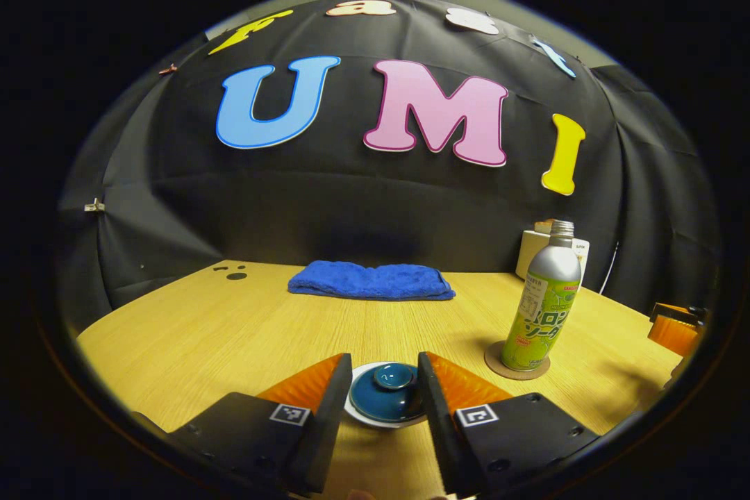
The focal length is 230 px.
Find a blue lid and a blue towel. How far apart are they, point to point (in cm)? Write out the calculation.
Blue lid: at (385, 398), depth ≈ 11.4 cm
Blue towel: at (397, 282), depth ≈ 48.6 cm
Gap in the image plane ≈ 3.8 cm
Depth gap = 48.6 - 11.4 = 37.2 cm
Distance = sqrt(gap in the image plane^2 + depth gap^2) = sqrt(3.8^2 + 37.2^2) = 37.4 cm
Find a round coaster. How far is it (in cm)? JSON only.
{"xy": [493, 353], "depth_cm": 23.9}
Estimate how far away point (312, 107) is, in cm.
40.9
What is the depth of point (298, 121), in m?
0.419
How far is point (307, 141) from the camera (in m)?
0.453
